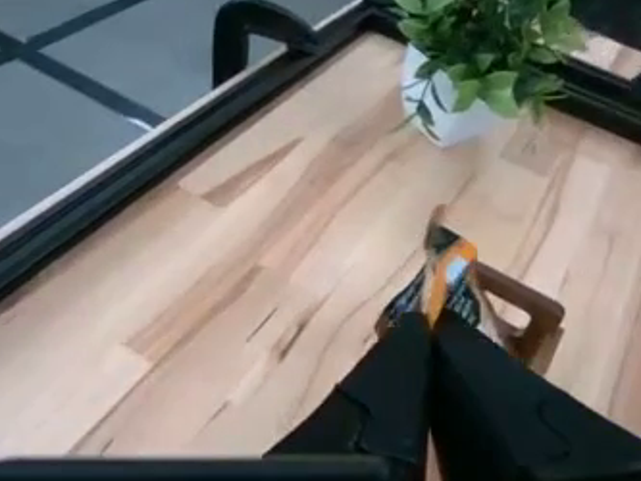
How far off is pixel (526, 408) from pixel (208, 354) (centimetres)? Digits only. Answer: 30.0
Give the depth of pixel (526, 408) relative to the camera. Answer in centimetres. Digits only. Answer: 6.8
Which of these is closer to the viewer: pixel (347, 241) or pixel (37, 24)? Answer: pixel (347, 241)
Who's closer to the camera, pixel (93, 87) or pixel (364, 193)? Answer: pixel (364, 193)
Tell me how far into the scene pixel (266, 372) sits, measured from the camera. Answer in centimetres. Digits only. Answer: 34.8
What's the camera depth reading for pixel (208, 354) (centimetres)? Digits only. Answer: 35.3
